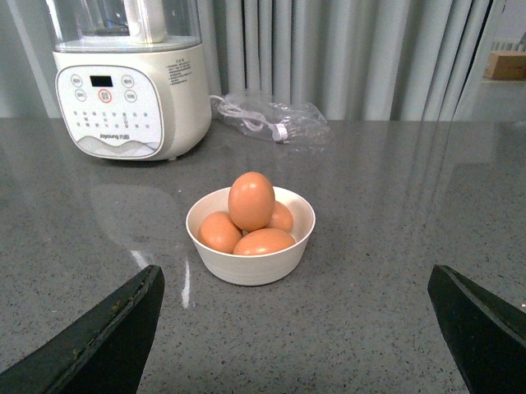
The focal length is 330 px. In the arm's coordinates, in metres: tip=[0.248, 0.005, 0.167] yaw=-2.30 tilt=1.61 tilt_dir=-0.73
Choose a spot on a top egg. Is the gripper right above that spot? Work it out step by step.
Top egg: pixel (252, 201)
Where the gripper would land: below the image
Offset right in the image ≈ -0.020 m
Offset up in the image ≈ 0.168 m
Image right, in the arm's axes = (cos(yaw), sin(yaw)) = (cos(-2.30), sin(-2.30)) = (-0.666, -0.746)
Image up, in the arm's axes = (-sin(yaw), cos(yaw)) = (0.746, -0.666)
Move = offset right × image right + offset up × image up = -0.020 × (-0.666, -0.746) + 0.168 × (0.746, -0.666) = (0.139, -0.097) m
New position = tip + move = (0.248, 0.005) + (0.139, -0.097) = (0.387, -0.092) m
Distance to move = √(0.139² + (-0.097)²) = 0.169 m
Lined up (within 0.02 m)? 0.169 ≥ 0.02, so no
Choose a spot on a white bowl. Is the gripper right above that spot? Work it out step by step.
White bowl: pixel (251, 266)
Where the gripper would land: below the image
Offset right in the image ≈ -0.022 m
Offset up in the image ≈ 0.132 m
Image right, in the arm's axes = (cos(yaw), sin(yaw)) = (cos(-2.30), sin(-2.30)) = (-0.666, -0.746)
Image up, in the arm's axes = (-sin(yaw), cos(yaw)) = (0.746, -0.666)
Move = offset right × image right + offset up × image up = -0.022 × (-0.666, -0.746) + 0.132 × (0.746, -0.666) = (0.113, -0.072) m
New position = tip + move = (0.248, 0.005) + (0.113, -0.072) = (0.361, -0.067) m
Distance to move = √(0.113² + (-0.072)²) = 0.134 m
Lined up (within 0.02 m)? 0.134 ≥ 0.02, so no
